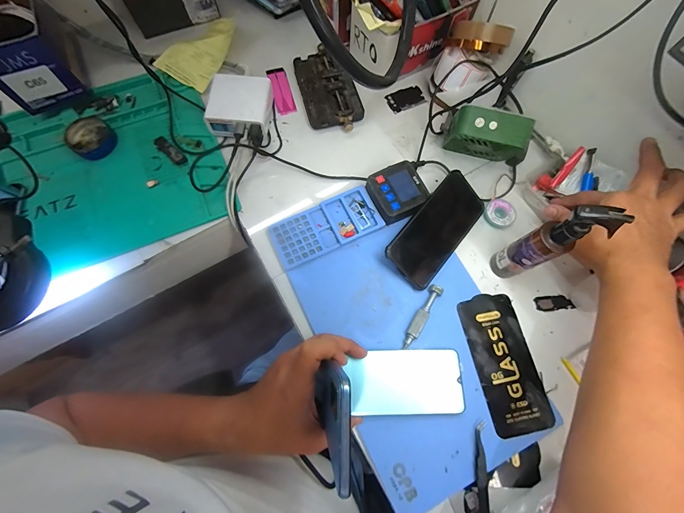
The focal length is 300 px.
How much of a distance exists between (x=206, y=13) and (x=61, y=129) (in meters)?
0.32

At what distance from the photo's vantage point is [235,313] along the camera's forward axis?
1.16 meters

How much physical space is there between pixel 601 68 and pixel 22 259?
737 millimetres

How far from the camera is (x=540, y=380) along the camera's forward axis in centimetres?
36.9

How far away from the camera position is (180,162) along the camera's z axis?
45.6cm

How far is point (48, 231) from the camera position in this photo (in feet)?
1.38

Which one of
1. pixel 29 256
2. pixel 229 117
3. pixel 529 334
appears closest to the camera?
pixel 29 256

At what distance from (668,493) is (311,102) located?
56.2cm

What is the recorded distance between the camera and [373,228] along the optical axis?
0.42 metres

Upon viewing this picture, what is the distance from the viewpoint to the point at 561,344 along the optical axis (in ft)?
1.27

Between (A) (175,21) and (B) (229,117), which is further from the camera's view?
(A) (175,21)

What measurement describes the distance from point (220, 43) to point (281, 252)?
1.304 ft

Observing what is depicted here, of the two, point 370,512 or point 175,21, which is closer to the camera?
point 370,512

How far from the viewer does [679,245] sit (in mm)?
385

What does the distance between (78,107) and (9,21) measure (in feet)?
0.40

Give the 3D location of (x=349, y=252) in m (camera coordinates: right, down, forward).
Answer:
(0.010, -0.006, 0.411)

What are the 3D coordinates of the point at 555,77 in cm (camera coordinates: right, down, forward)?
(32.1, -26.8, 45.0)

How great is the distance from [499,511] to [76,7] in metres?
0.98

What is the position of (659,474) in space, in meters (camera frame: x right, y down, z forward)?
(0.210, 0.144, 0.198)

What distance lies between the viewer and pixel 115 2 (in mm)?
521

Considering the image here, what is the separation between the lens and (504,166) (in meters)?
0.48

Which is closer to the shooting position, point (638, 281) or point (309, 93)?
point (638, 281)

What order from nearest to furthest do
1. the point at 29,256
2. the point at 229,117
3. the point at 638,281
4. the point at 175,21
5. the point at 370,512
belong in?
the point at 638,281 < the point at 29,256 < the point at 229,117 < the point at 370,512 < the point at 175,21
